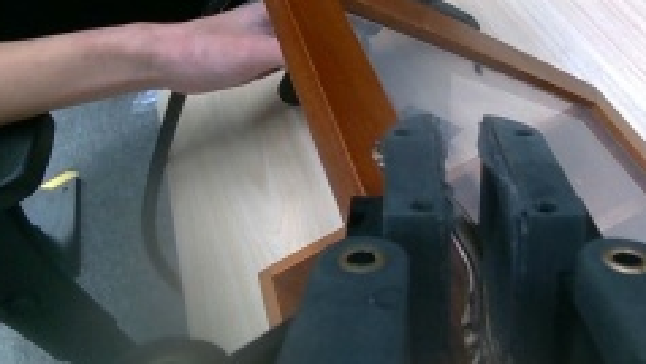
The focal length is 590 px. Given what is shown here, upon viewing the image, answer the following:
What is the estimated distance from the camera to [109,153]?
165.9cm

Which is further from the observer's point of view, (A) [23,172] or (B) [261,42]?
(A) [23,172]

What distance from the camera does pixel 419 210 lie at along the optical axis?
0.08 meters

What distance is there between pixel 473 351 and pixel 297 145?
34.9 cm

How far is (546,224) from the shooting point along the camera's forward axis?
75 mm

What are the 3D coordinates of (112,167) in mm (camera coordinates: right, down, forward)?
(-536, -44, 1621)

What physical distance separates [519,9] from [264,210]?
23.8 cm

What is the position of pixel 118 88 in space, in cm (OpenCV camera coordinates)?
(-13.3, -6.3, 40.5)

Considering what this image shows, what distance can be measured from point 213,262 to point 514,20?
27.4 centimetres

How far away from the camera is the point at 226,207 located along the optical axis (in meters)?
0.43

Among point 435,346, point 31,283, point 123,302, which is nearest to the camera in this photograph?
point 435,346

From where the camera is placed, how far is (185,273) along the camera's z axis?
0.42m

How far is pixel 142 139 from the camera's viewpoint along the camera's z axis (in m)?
1.64

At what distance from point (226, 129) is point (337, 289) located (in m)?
0.42

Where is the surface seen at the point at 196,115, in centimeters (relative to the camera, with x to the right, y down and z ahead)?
(-10.2, -5.6, 50.5)

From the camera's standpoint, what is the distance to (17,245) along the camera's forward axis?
0.48 m

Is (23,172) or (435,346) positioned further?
(23,172)

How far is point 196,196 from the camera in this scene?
0.45 m

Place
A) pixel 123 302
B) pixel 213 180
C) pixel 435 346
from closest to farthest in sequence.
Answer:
1. pixel 435 346
2. pixel 213 180
3. pixel 123 302

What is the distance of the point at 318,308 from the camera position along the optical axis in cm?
6.5

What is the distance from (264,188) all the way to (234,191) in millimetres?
25

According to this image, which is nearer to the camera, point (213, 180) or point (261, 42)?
point (261, 42)

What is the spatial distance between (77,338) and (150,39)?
0.31 meters
